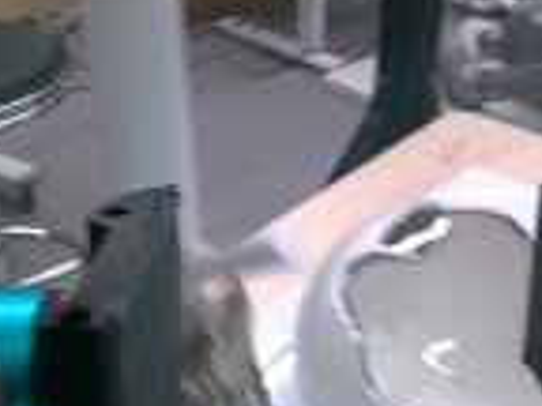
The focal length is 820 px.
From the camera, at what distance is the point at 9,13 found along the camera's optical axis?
102.58 inches

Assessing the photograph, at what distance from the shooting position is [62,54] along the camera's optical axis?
3.663 ft

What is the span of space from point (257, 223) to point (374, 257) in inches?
54.39

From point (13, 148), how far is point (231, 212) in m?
0.592

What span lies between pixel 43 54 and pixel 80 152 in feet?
2.825

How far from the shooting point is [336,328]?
0.303 m

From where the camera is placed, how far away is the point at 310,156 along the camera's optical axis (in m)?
1.933

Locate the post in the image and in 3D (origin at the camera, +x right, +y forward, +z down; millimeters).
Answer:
[141,114], at (-27, 174, -18)

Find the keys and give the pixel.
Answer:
[227, 366]

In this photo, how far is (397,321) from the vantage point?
0.365 m

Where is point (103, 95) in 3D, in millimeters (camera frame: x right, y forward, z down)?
(-35, 173, -22)

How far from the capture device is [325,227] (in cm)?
57.4

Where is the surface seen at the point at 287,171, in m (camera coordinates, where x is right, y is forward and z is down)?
(0.039, 1.877, -0.071)

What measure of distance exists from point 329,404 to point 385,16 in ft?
3.799

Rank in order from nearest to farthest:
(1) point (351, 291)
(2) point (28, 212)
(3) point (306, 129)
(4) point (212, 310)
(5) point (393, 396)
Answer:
1. (4) point (212, 310)
2. (1) point (351, 291)
3. (5) point (393, 396)
4. (2) point (28, 212)
5. (3) point (306, 129)

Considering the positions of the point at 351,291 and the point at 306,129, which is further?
the point at 306,129

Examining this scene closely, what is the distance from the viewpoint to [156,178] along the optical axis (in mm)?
181

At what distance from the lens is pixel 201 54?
2435 millimetres

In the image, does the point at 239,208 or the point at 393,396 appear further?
the point at 239,208
